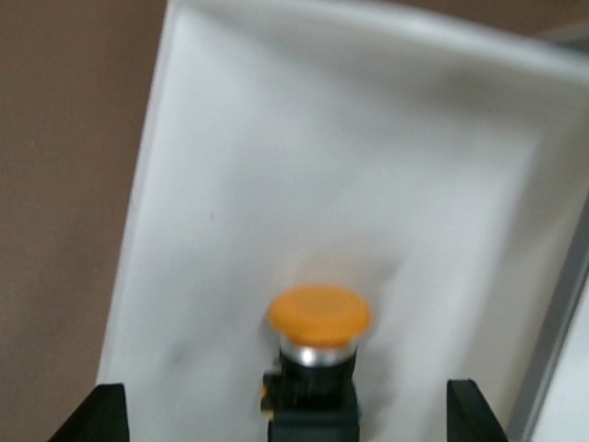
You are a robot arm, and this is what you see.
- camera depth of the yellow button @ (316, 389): 0.24m
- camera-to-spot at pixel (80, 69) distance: 0.42m
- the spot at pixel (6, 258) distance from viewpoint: 0.45m
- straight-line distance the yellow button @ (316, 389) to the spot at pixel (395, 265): 0.06m
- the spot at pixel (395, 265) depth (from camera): 0.23m
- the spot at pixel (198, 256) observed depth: 0.23m
